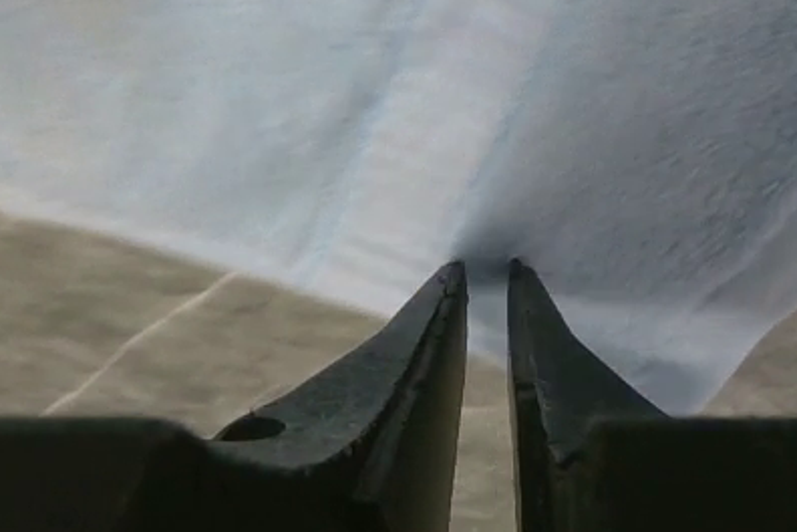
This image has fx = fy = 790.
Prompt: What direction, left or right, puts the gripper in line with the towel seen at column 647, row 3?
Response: It's right for the towel.

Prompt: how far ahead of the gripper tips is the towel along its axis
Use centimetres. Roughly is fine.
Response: 1 cm in the pointing direction.

